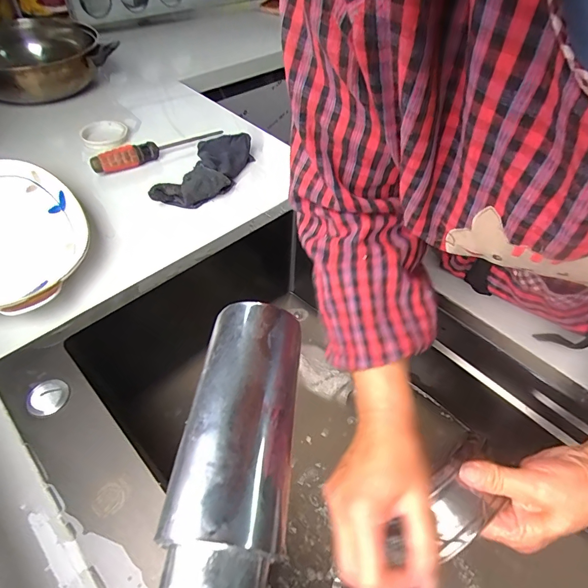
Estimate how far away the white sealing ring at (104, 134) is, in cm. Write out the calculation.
Opposite edges: (79, 135), (129, 129)
Actual size ~ 8.9 cm
Size in the image = sqrt((129 - 79)**2 + (135 - 129)**2) = 50 px
Focal length ~ 380 px
Distance = focal length * actual size / size in the image = 380 * 8.9 / 50 = 67.6 cm
